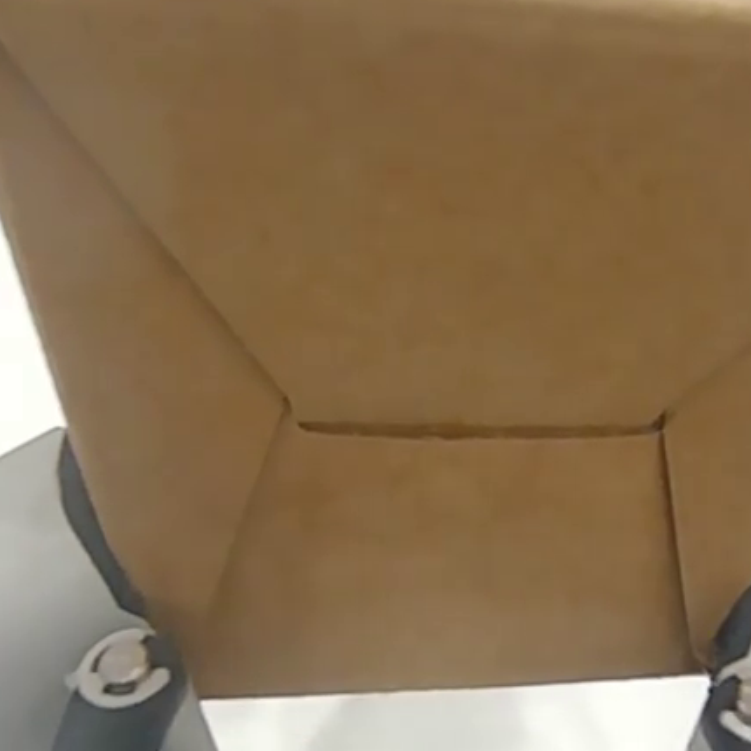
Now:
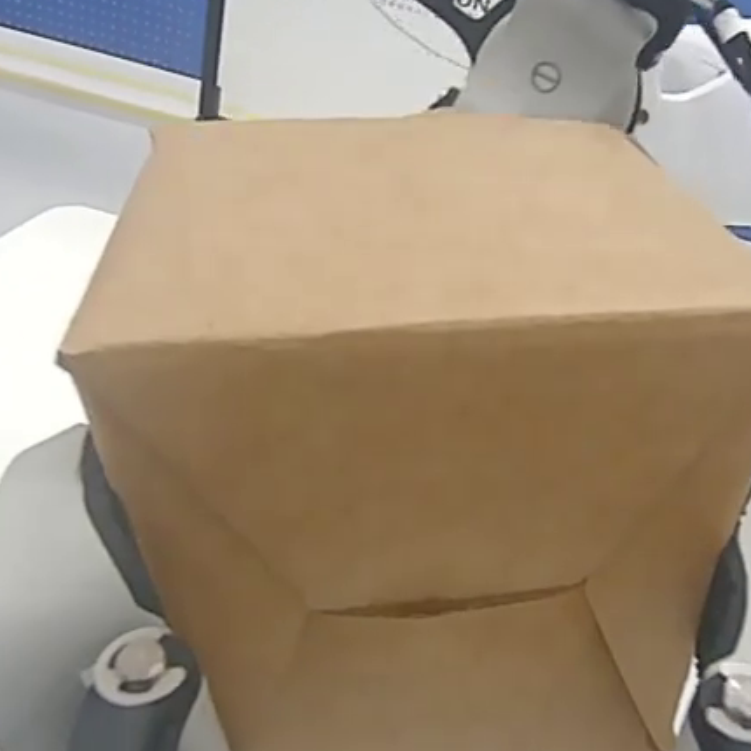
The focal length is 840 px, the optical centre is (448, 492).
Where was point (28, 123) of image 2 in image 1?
hidden
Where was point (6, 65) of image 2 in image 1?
out of view
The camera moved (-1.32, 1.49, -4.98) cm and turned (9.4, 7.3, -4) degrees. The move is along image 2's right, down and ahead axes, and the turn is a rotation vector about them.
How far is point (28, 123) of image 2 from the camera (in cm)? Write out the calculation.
Match in image 1: hidden, so can't triangulate
Estimated depth ~ 258.9 cm
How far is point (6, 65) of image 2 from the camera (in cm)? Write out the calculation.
Match in image 1: out of view, so can't triangulate
Estimated depth ~ 299.5 cm
